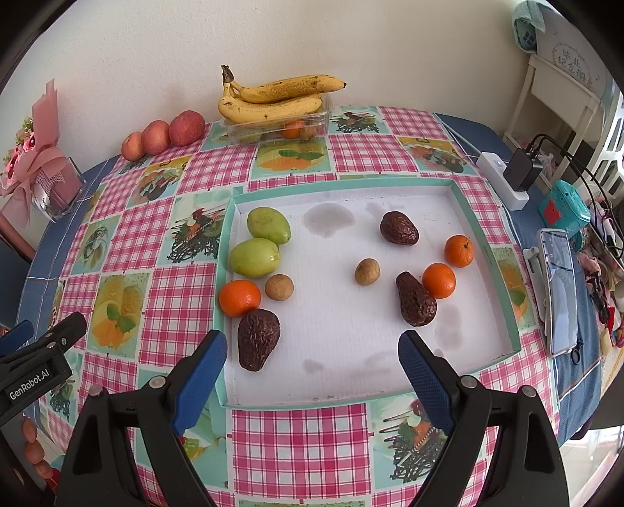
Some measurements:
Prompt: Looking at the picture, what's the actual width of the small brown round fruit at 278,288? Tell me briefly.
Response: 1.1 inches

Prompt: Let me check the distance from the small brown round fruit at 278,288 to the white tray at 483,273. Tell me briefly.
Response: Roughly 9.2 inches.

Prompt: Give your best guess for how wide the dark wrinkled avocado at 259,338 is. Tell me briefly.
Response: About 1.4 inches, judging by the image.

